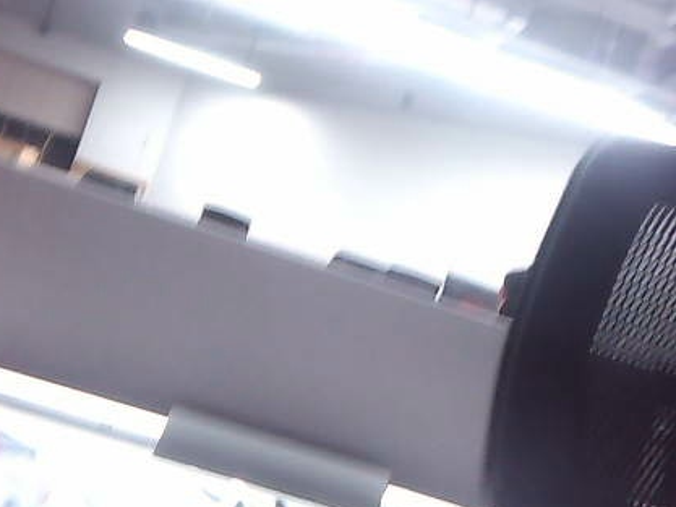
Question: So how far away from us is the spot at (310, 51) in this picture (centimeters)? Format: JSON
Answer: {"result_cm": 807.1}

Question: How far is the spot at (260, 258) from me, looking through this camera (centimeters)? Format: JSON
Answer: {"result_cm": 122.5}

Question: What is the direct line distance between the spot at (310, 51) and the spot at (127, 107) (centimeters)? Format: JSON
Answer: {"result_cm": 217.3}

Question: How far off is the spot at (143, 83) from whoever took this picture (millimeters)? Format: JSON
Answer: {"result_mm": 8259}

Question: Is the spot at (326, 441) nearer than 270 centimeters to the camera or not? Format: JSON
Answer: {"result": true}

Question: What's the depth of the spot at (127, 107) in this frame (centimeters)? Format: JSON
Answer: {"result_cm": 827.3}

